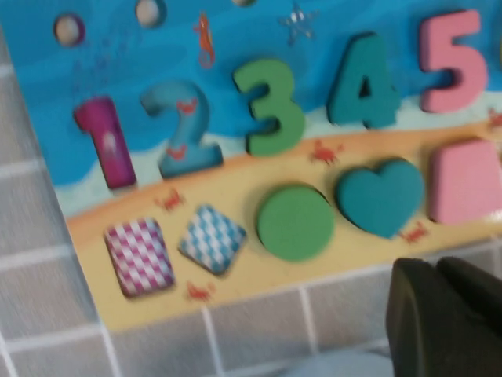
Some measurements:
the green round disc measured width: 1.3 inches.
